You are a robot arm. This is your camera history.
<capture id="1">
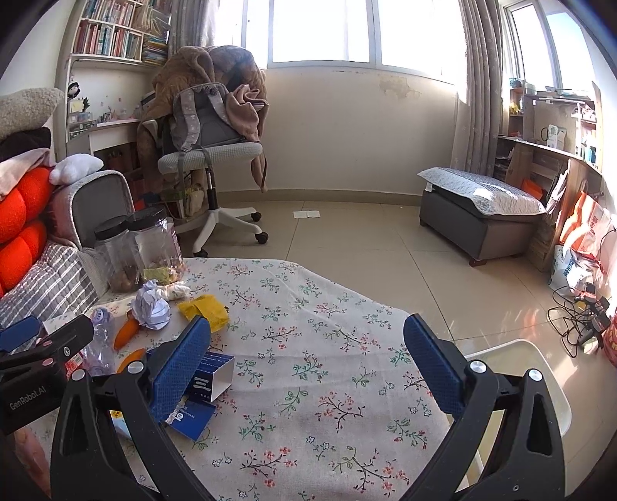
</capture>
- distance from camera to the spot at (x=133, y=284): 42.6 cm
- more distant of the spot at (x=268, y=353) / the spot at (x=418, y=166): the spot at (x=418, y=166)
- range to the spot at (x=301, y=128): 156.4 cm
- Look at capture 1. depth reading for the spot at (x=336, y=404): 23.4 cm
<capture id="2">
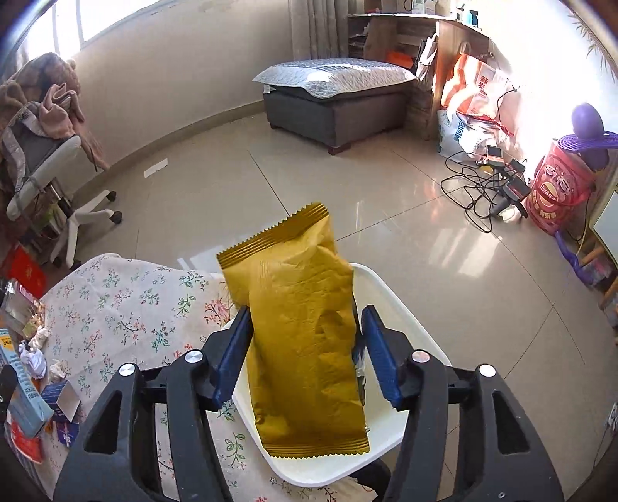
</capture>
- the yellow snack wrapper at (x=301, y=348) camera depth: 9.6 cm
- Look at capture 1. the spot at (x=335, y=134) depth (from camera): 156.9 cm
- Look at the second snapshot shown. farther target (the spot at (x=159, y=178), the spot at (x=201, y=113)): the spot at (x=201, y=113)
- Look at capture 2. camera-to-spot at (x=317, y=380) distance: 9.2 cm
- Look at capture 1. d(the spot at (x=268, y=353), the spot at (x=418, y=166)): 176.6 cm
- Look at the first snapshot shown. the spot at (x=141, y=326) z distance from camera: 33.7 cm
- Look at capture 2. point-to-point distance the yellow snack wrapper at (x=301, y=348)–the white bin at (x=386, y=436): 18.6 cm
